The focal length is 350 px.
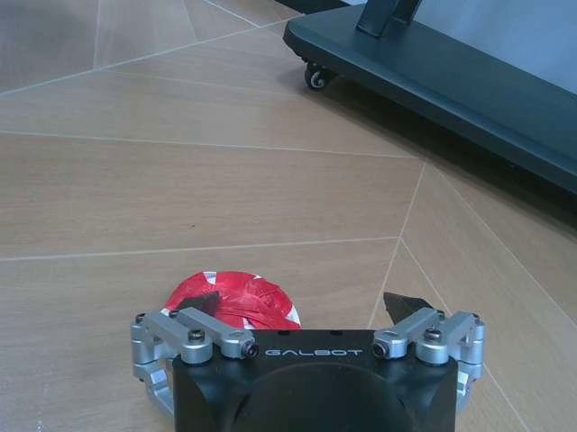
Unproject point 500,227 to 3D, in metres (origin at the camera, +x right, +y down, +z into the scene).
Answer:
(0.266, 0.010, 0.430)

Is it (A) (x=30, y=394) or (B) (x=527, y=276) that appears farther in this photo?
(B) (x=527, y=276)

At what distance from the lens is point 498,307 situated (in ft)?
1.076

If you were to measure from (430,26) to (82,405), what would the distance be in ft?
2.960

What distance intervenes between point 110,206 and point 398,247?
262mm

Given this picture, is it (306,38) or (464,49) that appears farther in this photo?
(464,49)

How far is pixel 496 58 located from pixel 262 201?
2.337ft

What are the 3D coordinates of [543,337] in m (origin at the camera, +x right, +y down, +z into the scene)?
(0.234, 0.108, 0.316)

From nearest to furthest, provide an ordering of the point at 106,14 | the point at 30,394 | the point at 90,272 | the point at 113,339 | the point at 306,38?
the point at 30,394
the point at 113,339
the point at 90,272
the point at 306,38
the point at 106,14

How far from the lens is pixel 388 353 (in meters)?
0.126

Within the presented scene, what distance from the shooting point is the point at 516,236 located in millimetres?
426

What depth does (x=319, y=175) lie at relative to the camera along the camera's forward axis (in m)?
0.395

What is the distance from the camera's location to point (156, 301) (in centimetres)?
23.6

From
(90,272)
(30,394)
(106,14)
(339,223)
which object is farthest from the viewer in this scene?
(106,14)

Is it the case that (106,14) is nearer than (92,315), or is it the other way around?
(92,315)

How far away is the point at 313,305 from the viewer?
0.883ft

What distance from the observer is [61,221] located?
0.846ft

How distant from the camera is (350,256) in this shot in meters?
0.318

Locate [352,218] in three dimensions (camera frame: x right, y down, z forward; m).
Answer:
(0.069, -0.001, 0.359)

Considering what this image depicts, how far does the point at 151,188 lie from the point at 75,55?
254 mm

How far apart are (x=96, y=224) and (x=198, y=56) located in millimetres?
363

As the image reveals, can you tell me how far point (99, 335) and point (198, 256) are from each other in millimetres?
87

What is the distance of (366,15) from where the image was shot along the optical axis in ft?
1.772
